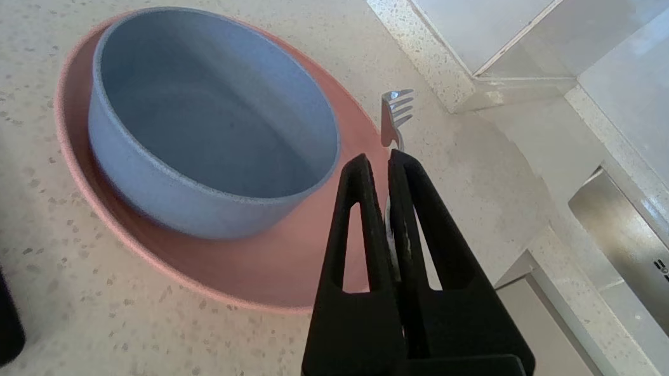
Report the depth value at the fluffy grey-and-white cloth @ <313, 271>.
can't see any fluffy grey-and-white cloth

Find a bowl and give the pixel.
<199, 125>

